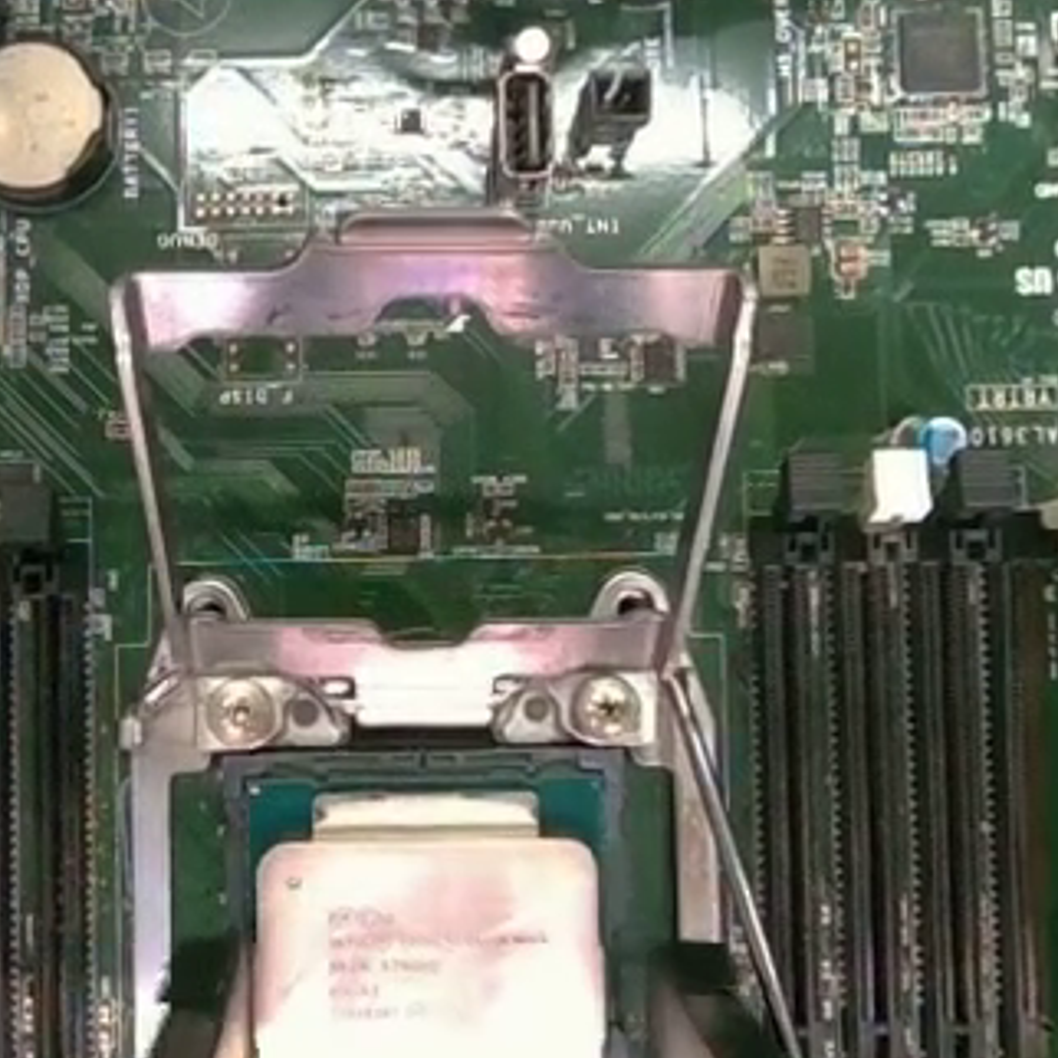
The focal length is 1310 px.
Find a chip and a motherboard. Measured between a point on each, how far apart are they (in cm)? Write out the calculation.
Chip: pixel (941, 50), depth ≈ 17.6 cm
Motherboard: pixel (1049, 602), depth ≈ 16.0 cm
Offset in the image plane ≈ 7.4 cm
Depth offset = 17.6 - 16.0 = 1.6 cm
Straight-line distance = sqrt(offset in the image plane^2 + depth offset^2) = sqrt(7.4^2 + 1.6^2) = 7.6 cm
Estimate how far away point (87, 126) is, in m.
0.171
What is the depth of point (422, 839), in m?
0.161
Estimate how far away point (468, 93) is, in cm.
17.6
